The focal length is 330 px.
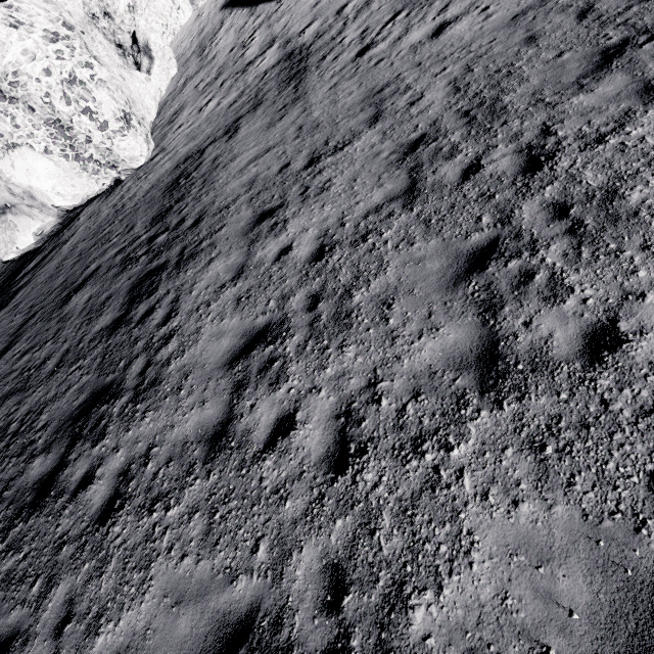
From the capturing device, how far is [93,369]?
8.15m

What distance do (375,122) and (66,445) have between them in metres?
10.9

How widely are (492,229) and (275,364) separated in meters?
4.18

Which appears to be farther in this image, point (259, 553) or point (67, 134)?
point (67, 134)

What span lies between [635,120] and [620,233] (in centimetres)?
261

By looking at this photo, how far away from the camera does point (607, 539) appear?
280 centimetres

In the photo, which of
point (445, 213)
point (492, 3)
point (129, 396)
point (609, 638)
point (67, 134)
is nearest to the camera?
point (609, 638)

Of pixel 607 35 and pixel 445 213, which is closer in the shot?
pixel 445 213

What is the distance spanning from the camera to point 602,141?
5.34 metres

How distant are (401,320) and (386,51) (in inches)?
472

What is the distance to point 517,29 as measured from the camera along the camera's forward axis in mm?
8742

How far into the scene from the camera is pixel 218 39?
77.9ft

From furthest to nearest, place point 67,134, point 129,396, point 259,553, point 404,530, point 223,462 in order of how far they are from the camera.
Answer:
point 67,134
point 129,396
point 223,462
point 259,553
point 404,530

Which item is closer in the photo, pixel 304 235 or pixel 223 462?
pixel 223 462

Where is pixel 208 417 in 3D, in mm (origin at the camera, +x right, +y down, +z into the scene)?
(-1995, 1529, 5527)

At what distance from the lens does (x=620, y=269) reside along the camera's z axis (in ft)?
13.3

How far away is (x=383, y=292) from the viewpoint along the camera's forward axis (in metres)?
5.45

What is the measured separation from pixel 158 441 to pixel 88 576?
1963 millimetres

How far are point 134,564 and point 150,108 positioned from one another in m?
24.8

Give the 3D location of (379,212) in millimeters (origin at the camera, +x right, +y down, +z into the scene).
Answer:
(1088, -2376, 6758)

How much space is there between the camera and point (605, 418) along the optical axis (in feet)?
10.7

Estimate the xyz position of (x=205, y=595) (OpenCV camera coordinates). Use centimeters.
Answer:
(-145, 322, 392)

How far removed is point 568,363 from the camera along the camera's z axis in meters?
3.69
